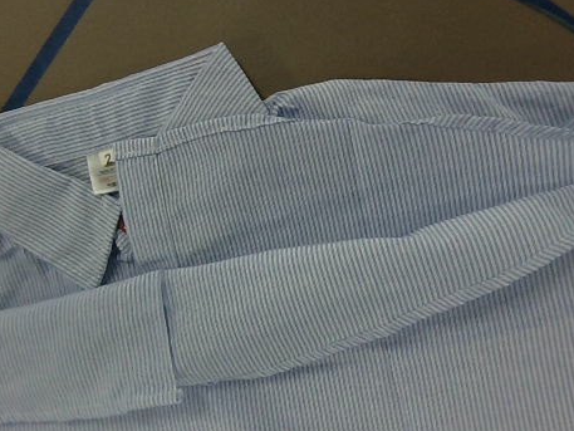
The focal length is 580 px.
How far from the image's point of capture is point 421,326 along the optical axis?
0.29 meters

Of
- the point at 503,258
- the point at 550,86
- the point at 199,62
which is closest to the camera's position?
the point at 503,258

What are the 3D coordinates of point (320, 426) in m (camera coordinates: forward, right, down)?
(0.308, 0.017, 0.109)

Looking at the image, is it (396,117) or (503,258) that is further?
(396,117)

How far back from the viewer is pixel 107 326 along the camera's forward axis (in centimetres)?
30.4

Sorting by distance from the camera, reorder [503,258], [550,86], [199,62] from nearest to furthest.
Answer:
[503,258], [550,86], [199,62]

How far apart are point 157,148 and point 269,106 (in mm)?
64

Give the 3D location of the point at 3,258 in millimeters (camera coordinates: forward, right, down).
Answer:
(332, -165, 25)

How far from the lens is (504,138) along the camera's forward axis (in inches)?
11.37

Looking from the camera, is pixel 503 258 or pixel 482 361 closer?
pixel 503 258

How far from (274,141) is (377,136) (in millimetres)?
52

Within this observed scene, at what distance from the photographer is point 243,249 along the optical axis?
1.009 feet

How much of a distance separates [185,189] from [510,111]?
0.17 meters

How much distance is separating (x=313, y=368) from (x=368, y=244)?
2.99 inches

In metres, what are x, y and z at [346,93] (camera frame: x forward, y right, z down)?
(0.300, 0.031, -0.063)

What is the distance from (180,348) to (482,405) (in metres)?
0.15

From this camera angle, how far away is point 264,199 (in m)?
0.30

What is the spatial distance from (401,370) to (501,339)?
0.05 meters

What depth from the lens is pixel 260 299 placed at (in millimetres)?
283

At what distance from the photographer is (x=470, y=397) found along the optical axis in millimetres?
295

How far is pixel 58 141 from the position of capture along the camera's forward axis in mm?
325

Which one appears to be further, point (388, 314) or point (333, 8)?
point (333, 8)

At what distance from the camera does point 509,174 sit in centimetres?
28.8
